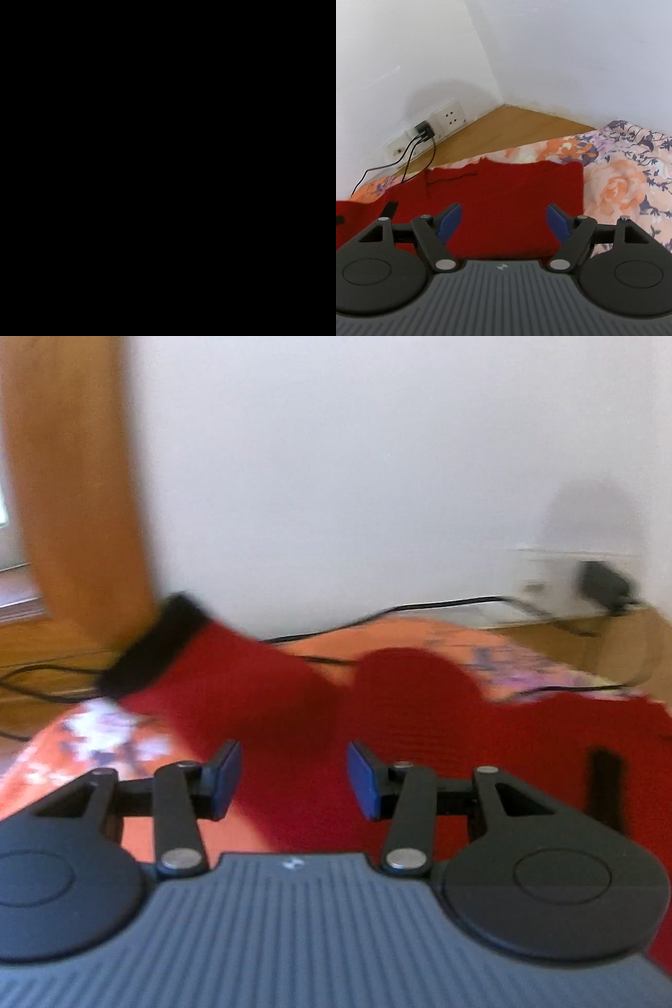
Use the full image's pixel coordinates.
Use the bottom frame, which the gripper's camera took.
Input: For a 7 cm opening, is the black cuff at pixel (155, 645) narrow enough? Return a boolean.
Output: true
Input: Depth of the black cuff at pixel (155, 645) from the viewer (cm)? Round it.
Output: 29 cm
